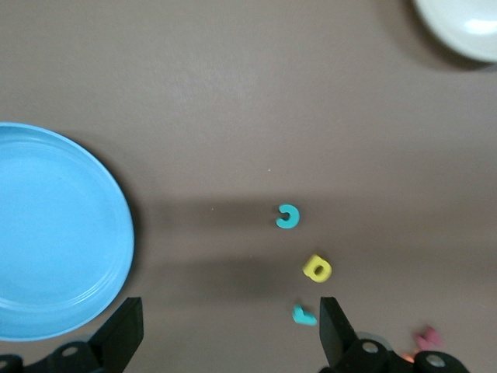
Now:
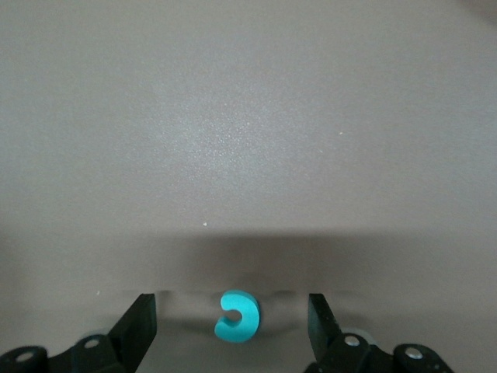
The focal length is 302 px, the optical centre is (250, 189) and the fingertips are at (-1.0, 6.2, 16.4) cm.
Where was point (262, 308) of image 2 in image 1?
[301, 212]
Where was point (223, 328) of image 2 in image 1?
[280, 221]
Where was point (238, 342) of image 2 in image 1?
[288, 228]
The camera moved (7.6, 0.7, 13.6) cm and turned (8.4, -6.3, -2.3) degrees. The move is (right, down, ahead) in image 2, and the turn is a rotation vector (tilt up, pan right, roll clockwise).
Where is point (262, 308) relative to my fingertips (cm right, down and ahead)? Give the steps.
In image 1: (301, 212)
Lens distortion: small
Corrected for the turn = (301, 212) rotated by (-8.4, 6.3, 2.3) degrees = (336, 261)
Parallax in x = 336 - 262 = 74 px
Pixels from centre = 336 - 250 = 86 px
Depth = (focal length * move right - pixels from centre * move ahead) / parallax = (302 * 7.6 - 86 * 13.6) / 74 = (2295.2 - 1169.6) / 74 = 1125.6 / 74 = 15.2 cm
Right of the camera = (x - centre x) * depth / focal length = (262 - 250) * 15.2 / 302 = 0.6 cm
Down from the camera = (y - centre y) * depth / focal length = (308 - 189) * 15.2 / 302 = 6.0 cm
From the fingertips = (right, down, depth) - fingertips = (0.6, 6.0, 15.2) - (-1.0, 6.2, 16.4) = (1.6, -0.2, -1.2) cm
Between the fingers? yes
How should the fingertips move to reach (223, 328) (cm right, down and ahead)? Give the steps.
In image 1: (280, 221)
Lens distortion: small
Corrected for the turn = (280, 221) rotated by (-8.4, 6.3, 2.3) degrees = (313, 270)
Parallax in x = 313 - 223 = 90 px
Pixels from centre = 313 - 250 = 63 px
Depth = (focal length * move right - pixels from centre * move ahead) / parallax = (302 * 7.6 - 63 * 13.6) / 90 = (2295.2 - 856.8) / 90 = 1438.4 / 90 = 16.0 cm
Right of the camera = (x - centre x) * depth / focal length = (223 - 250) * 16.0 / 302 = -1.4 cm
Down from the camera = (y - centre y) * depth / focal length = (328 - 189) * 16.0 / 302 = 7.4 cm
From the fingertips = (right, down, depth) - fingertips = (-1.4, 7.4, 16.0) - (-1.0, 6.2, 16.4) = (-0.4, 1.2, -0.4) cm
Between the fingers? maybe
